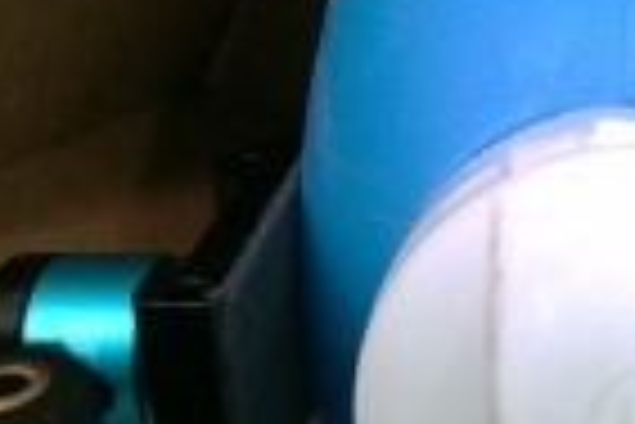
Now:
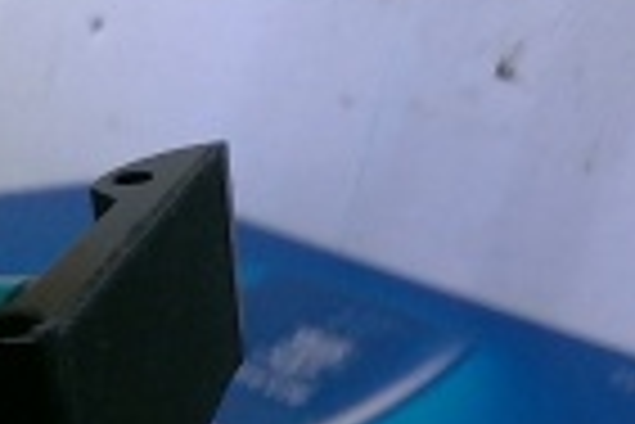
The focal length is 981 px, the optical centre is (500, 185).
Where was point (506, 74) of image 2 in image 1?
out of view
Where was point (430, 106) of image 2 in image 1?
out of view
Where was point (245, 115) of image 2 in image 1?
out of view
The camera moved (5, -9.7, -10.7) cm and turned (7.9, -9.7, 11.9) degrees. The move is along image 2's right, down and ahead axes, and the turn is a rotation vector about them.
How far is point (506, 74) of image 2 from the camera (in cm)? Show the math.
Same point in image 1: out of view, so can't triangulate
Estimated depth ≈ 33.1 cm
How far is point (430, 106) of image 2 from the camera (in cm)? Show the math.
Same point in image 1: out of view, so can't triangulate
Estimated depth ≈ 33.7 cm
